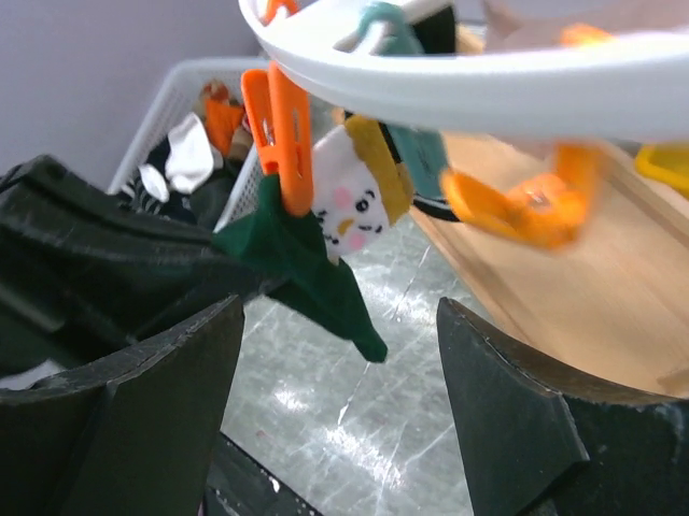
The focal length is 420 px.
Could you estimate how far the spot at (614, 246) is from the camera? Say it as you would aloud. -> Fifty centimetres
dist the spot at (441, 282) to the spot at (614, 246)? Say it as you would aloud. -> Twenty-one centimetres
I want to know how far the spot at (136, 34) is from the camera. Say it as you would aloud. -> Sixty-nine centimetres
Report the depth value at the spot at (336, 253). Say it as you would aloud. -> Twenty-one centimetres
Could you figure out which of the spot at (359, 297) and the spot at (347, 482) is farther away? -> The spot at (347, 482)
is the spot at (441, 282) nearer to camera compared to the spot at (378, 215) -> No
How much distance lies between the spot at (347, 482) and the spot at (136, 34), point to point? Say it as you would aloud. -> Seventy-five centimetres
